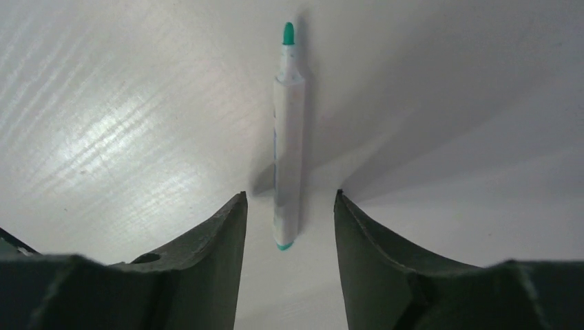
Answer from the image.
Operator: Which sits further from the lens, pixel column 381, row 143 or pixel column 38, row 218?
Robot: pixel column 38, row 218
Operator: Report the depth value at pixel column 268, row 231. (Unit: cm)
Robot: 17.0 cm
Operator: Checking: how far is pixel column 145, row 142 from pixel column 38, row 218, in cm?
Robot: 11.4 cm
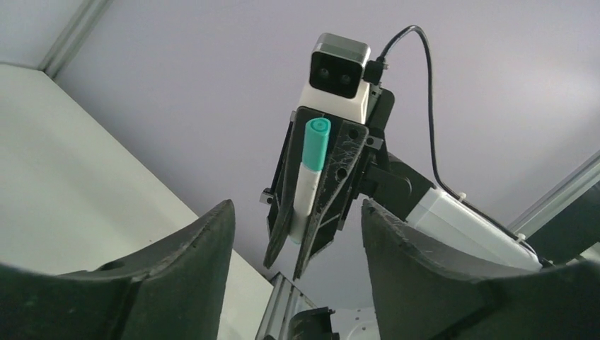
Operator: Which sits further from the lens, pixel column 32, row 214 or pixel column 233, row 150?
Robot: pixel column 233, row 150
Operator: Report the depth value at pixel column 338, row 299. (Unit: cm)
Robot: 75.4 cm
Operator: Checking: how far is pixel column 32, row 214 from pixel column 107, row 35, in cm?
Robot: 47.5 cm
